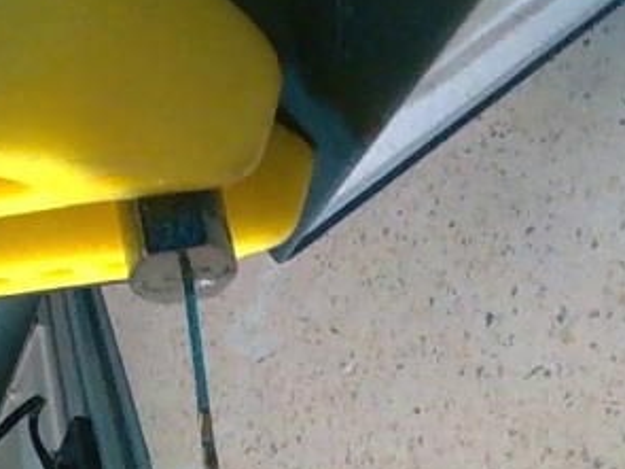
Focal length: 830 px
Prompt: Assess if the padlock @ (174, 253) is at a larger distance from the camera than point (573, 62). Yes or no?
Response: no

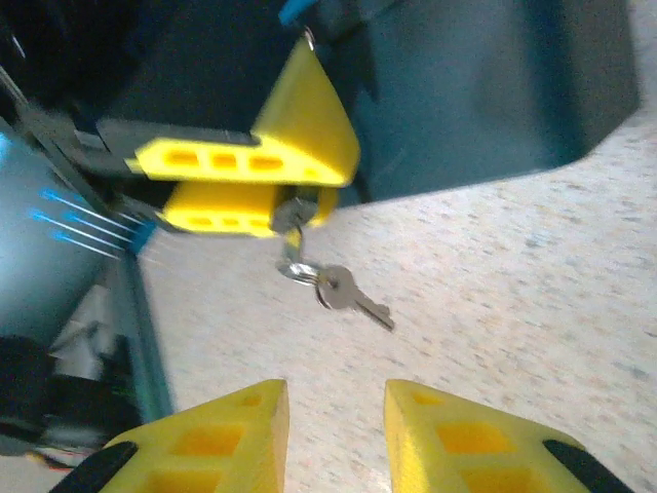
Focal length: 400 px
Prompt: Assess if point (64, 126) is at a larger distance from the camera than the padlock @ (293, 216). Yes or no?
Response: no

